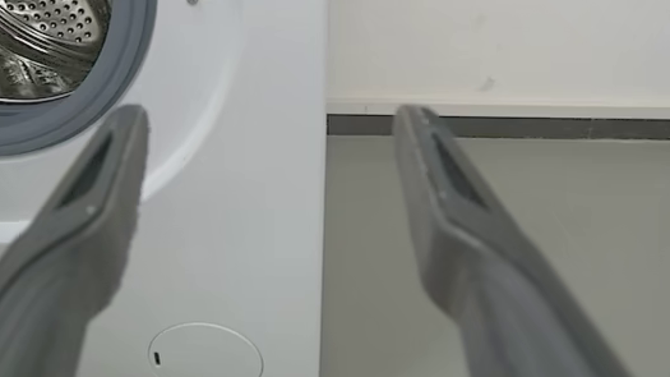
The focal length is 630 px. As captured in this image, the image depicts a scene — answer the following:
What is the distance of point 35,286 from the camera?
76 mm

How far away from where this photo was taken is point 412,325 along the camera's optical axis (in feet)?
2.71

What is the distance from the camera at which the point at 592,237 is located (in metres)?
0.97

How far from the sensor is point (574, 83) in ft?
3.69

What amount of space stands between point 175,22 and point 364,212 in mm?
590

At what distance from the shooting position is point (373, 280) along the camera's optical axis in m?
0.88

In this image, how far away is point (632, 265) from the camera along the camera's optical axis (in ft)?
3.04

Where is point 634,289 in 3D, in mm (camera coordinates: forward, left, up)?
(892, -384, -126)

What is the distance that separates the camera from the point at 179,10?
0.45m

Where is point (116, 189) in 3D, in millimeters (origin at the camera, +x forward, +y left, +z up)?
(90, 32, 0)

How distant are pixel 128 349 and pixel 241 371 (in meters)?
0.12

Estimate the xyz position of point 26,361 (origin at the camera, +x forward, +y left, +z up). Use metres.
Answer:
(0.069, 0.034, -0.019)

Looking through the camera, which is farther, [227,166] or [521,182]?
[521,182]

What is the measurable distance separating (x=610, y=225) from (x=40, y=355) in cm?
102.0

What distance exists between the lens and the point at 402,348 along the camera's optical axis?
0.80 m

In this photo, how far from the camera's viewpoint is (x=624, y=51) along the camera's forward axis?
109.2cm

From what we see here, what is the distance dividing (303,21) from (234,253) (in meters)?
0.23

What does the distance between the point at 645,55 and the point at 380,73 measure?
0.44 metres

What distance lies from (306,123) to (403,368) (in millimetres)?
395
